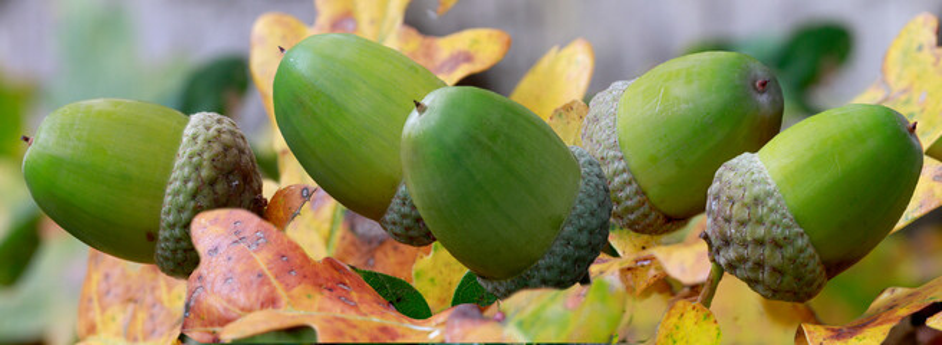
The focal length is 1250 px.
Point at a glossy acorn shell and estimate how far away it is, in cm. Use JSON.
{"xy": [487, 178], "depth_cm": 15.1}
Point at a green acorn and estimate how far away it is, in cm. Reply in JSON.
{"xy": [138, 177], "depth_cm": 17.0}
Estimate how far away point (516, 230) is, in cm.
15.5
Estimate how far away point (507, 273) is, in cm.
16.0
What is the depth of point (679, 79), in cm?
17.5
